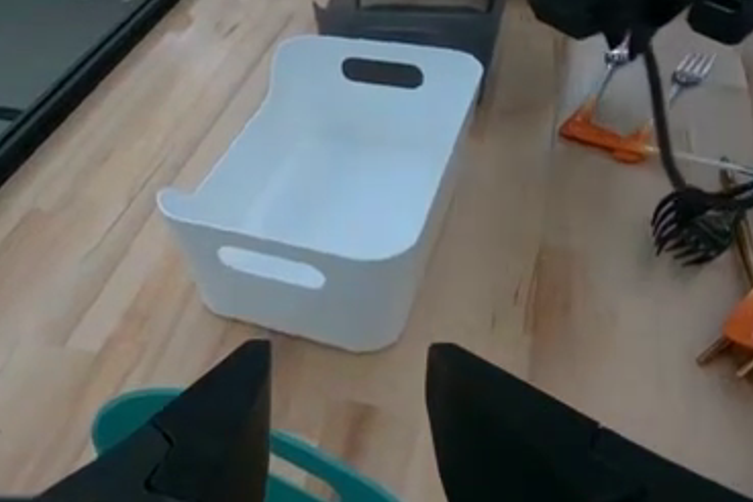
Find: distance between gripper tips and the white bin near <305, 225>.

Looks like 32.7cm.

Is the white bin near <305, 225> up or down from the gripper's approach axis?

Go down.

